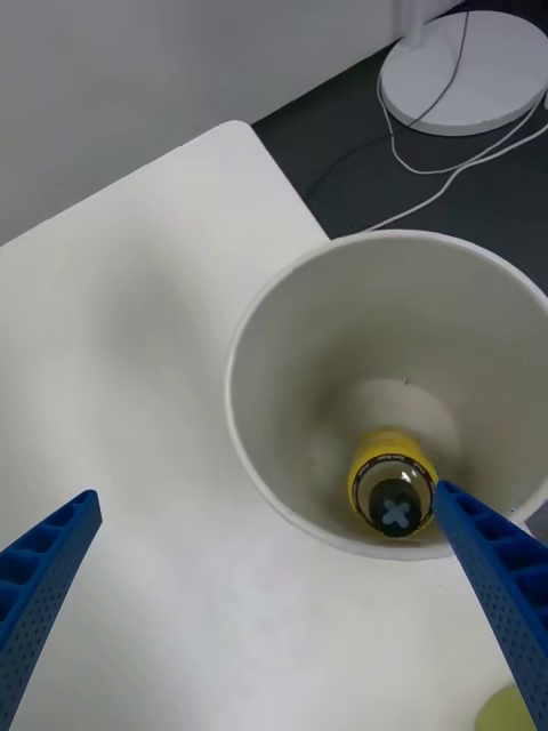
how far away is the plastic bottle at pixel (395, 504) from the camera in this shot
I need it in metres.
0.259 metres
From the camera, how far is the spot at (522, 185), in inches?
55.5 inches
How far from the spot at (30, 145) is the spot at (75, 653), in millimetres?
1488 millimetres
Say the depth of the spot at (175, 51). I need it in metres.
1.396 metres
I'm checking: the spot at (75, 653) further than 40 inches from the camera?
No
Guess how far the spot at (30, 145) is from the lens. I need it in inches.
55.5 inches
